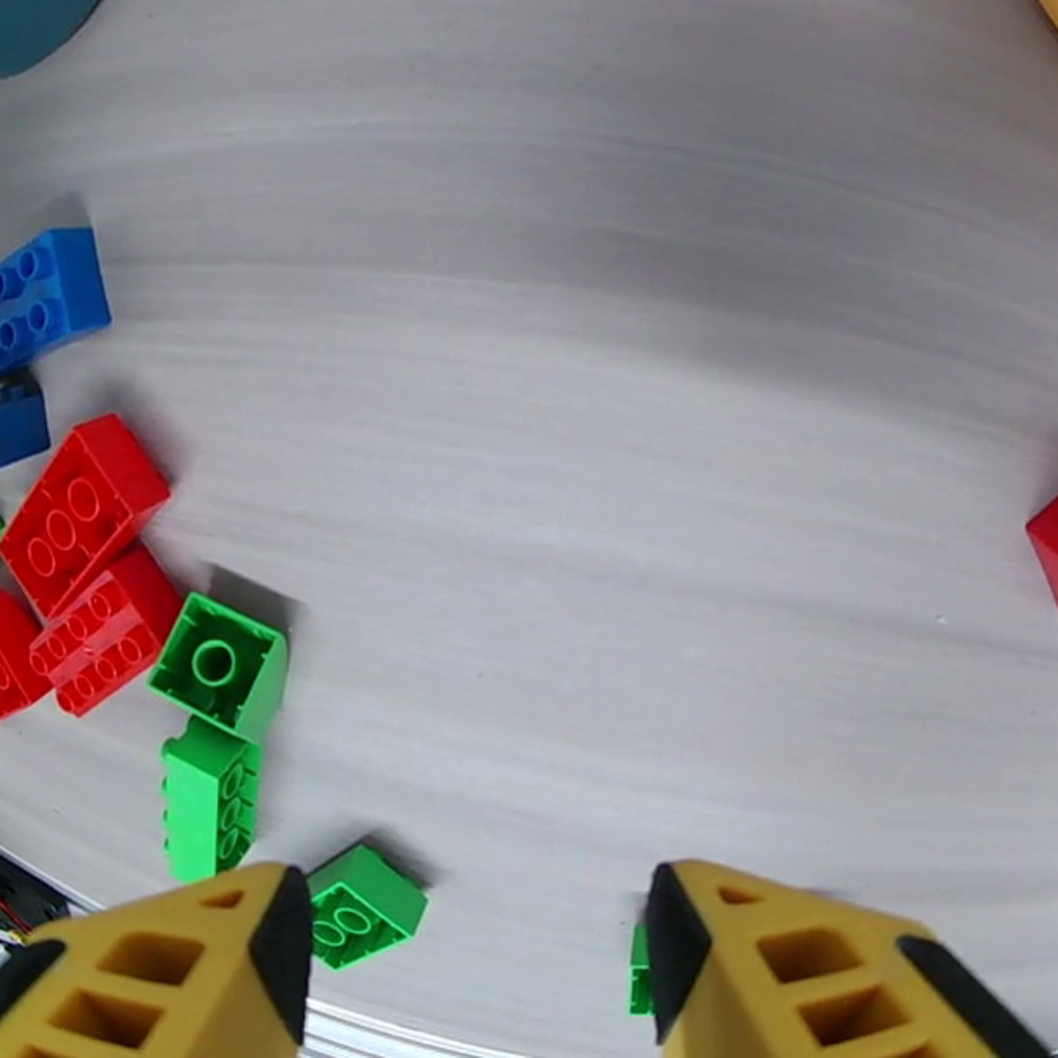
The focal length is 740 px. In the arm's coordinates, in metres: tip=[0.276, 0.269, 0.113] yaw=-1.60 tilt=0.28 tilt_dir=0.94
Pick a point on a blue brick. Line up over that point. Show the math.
Blue brick: at (39, 300)
Spot straight below the gripper: (597, 608)
Offset right in the picture ≈ -0.149 m
Offset up in the picture ≈ 0.087 m
Picture right, in the arm's axes = (cos(yaw), sin(yaw)) = (cos(-1.60), sin(-1.60)) = (-0.029, -1.000)
Picture up, in the arm's axes = (-sin(yaw), cos(yaw)) = (1.000, -0.029)
Move = offset right × picture right + offset up × picture up = -0.149 × (-0.029, -1.000) + 0.087 × (1.000, -0.029) = (0.091, 0.146) m
Target = tip + move = (0.276, 0.269) + (0.091, 0.146) = (0.367, 0.415) m
Distance to move = √(0.091² + 0.146²) = 0.172 m
Lined up already (within 0.02 m)? 0.172 ≥ 0.02, so no
